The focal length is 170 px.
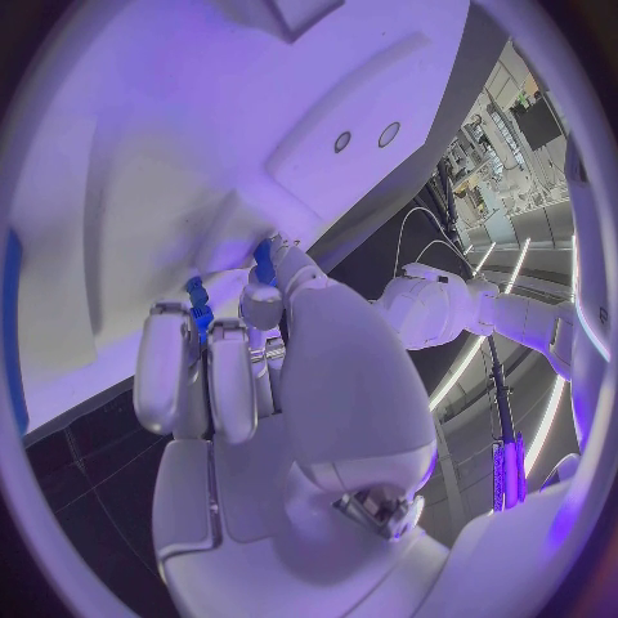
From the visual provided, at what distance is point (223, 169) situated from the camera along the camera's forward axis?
0.207 feet

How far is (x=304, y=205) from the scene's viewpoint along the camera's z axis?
0.441 ft

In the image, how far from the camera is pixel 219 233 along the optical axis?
9.0 centimetres

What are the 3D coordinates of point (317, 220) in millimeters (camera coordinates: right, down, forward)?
(15, -74, 174)

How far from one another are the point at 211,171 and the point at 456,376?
288.9 centimetres

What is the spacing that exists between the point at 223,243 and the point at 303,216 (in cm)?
7.6

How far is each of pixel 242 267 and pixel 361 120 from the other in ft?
0.397

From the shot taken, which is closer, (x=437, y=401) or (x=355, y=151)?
(x=355, y=151)

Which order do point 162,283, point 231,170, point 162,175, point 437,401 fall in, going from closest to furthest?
point 162,175 < point 231,170 < point 162,283 < point 437,401

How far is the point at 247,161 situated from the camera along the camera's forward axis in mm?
68

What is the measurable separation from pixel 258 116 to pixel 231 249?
0.231 feet

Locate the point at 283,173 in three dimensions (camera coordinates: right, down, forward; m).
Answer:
(-0.011, -0.058, 0.082)

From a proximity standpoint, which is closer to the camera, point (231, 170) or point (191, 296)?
point (231, 170)

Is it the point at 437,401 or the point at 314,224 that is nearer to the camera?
the point at 314,224

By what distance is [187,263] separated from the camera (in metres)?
0.095

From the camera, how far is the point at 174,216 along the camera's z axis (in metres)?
0.063

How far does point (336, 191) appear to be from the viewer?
5.32 inches

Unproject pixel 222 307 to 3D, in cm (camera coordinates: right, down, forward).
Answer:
(-10.0, -0.2, 20.0)

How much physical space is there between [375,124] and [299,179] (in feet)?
0.194

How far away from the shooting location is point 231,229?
9.3cm

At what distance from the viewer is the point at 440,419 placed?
2.318m

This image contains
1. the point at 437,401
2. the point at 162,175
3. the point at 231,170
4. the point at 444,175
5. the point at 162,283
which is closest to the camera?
the point at 162,175
